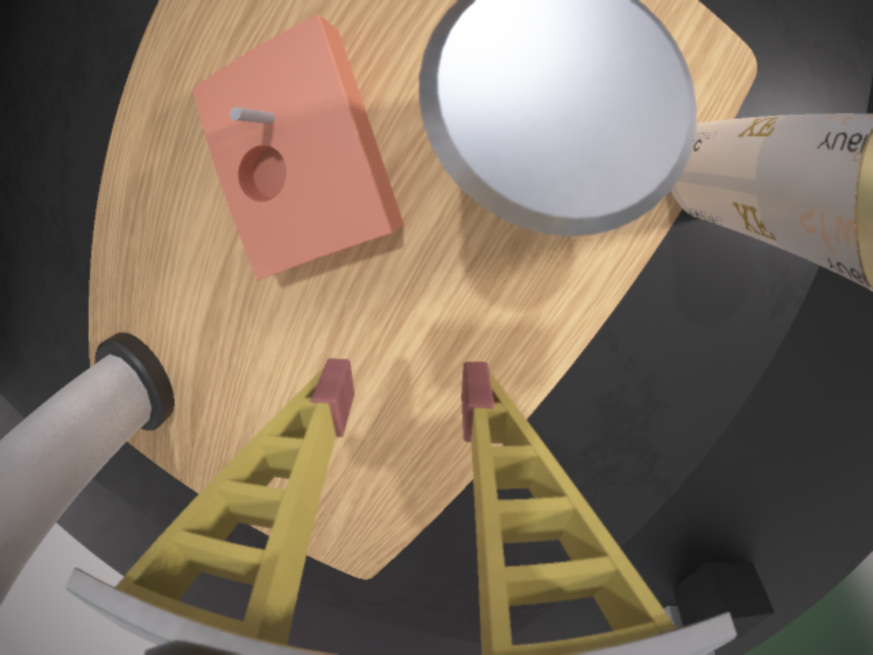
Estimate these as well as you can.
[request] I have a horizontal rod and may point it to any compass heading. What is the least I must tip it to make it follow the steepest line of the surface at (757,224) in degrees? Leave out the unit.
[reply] 90
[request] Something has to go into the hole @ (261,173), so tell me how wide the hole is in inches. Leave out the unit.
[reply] 1.1
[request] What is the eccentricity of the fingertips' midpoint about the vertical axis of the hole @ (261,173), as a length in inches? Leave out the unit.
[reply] 4.2
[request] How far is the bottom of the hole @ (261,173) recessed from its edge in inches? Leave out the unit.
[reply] 0.6
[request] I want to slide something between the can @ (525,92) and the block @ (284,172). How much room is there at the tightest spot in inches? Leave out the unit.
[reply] 1.6
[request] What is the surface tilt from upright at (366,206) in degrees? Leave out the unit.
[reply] 90
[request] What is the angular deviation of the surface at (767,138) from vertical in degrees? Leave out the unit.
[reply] 0
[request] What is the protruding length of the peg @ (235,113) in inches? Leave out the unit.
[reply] 1.2
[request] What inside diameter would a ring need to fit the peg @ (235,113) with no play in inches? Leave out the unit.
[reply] 0.2
